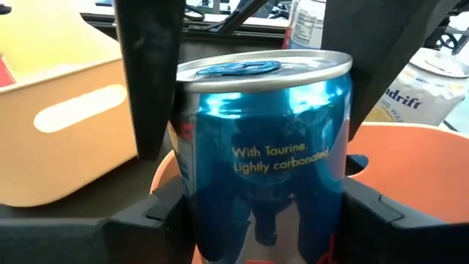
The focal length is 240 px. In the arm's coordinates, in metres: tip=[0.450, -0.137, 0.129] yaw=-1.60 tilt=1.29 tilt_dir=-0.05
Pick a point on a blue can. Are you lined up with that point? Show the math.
Blue can: pixel (258, 127)
Where the gripper would land if it went straight down: (258, 175)
Offset right in the image ≈ -0.008 m
Offset up in the image ≈ -0.030 m, after correcting for the viewing angle (in raw pixels, the point is above the landing spot)
Image right, in the arm's axes = (cos(yaw), sin(yaw)) = (cos(-1.60), sin(-1.60)) = (-0.029, -1.000)
Image up, in the arm's axes = (-sin(yaw), cos(yaw)) = (1.000, -0.029)
Move = offset right * image right + offset up * image up = -0.008 * (-0.029, -1.000) + (-0.030) * (1.000, -0.029) = (-0.030, 0.009) m
New position = tip + move = (0.450, -0.137) + (-0.030, 0.009) = (0.420, -0.128) m
Distance to move = sqrt((-0.030)^2 + 0.009^2) = 0.031 m
Lined up (within 0.02 m)? 0.031 >= 0.02, so no
